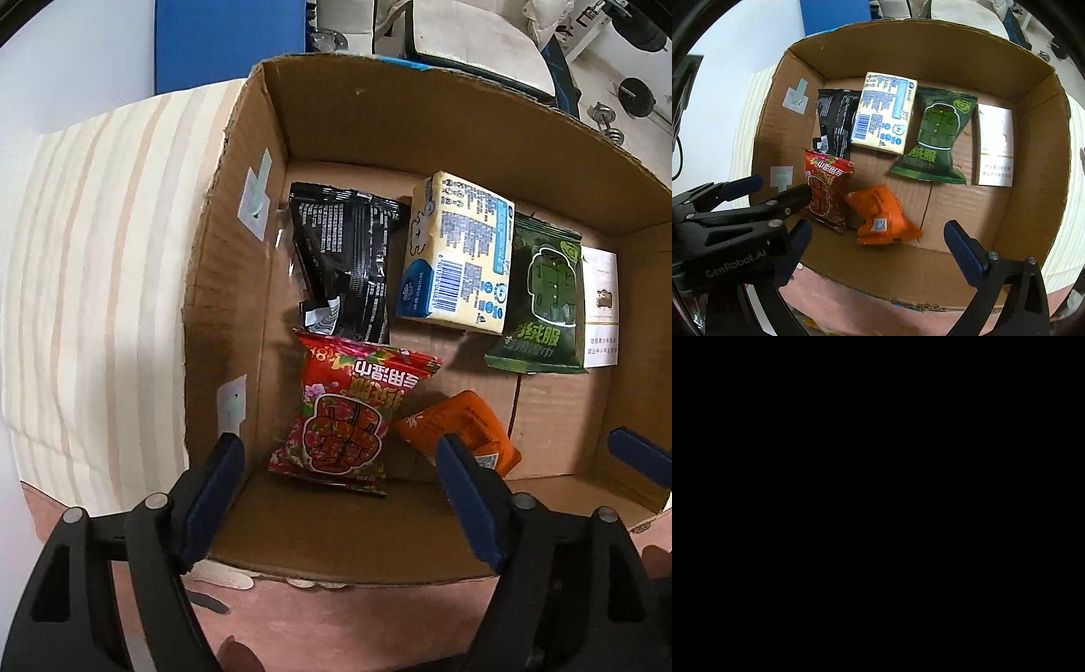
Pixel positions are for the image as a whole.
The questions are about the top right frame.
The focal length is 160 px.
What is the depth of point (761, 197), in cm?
16.3
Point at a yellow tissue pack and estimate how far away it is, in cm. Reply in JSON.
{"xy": [883, 113], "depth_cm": 15.4}
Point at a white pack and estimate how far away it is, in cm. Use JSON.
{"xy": [996, 147], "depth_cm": 14.2}
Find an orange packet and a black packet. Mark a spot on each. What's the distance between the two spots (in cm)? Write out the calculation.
Orange packet: at (883, 217), depth ≈ 15.7 cm
Black packet: at (835, 124), depth ≈ 18.5 cm
Difference across the image ≈ 12.0 cm
Depth difference = 18.5 - 15.7 = 2.8 cm
Distance = √(difference across the image² + depth difference²) = √(12.0² + 2.8²) = 12.3 cm
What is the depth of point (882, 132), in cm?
15.7
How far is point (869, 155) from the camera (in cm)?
20.4
